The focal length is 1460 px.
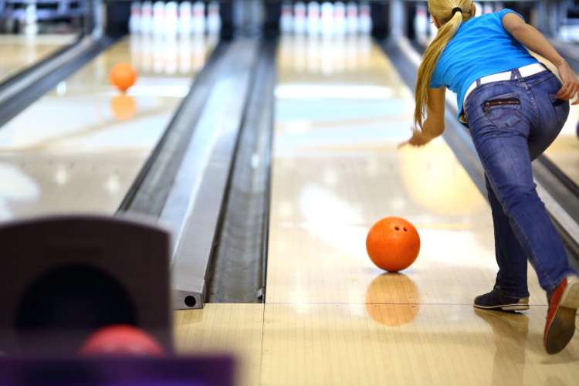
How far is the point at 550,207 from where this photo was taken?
640cm

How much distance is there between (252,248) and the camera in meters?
6.09

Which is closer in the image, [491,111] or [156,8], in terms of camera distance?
[491,111]

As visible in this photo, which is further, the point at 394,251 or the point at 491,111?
the point at 394,251

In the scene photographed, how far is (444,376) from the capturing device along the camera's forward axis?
12.8 ft

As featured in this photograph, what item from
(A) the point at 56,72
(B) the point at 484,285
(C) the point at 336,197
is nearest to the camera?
(B) the point at 484,285

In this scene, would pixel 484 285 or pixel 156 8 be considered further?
pixel 156 8

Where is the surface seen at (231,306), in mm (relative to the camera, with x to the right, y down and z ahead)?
(-191, 374, 4790)

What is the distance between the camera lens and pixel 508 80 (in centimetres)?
410

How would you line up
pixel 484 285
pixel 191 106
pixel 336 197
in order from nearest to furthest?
pixel 484 285 → pixel 336 197 → pixel 191 106

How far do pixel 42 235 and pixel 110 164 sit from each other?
17.4 ft

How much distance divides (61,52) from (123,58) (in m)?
0.75

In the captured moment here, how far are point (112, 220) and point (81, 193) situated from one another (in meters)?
4.51

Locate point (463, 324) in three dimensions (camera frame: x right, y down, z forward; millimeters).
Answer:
(545, 412, 4573)

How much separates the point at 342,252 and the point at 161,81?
19.1 feet

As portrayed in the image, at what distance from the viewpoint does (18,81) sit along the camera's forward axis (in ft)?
36.6

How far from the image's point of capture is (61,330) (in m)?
2.40

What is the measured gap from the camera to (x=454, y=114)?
9642 mm

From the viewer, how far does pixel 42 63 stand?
12465mm

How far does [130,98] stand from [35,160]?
8.73ft

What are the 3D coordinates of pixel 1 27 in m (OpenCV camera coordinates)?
(-3.19, -1.83, 16.17)

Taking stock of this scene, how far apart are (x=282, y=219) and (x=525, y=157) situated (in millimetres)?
2505

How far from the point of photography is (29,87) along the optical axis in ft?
35.9
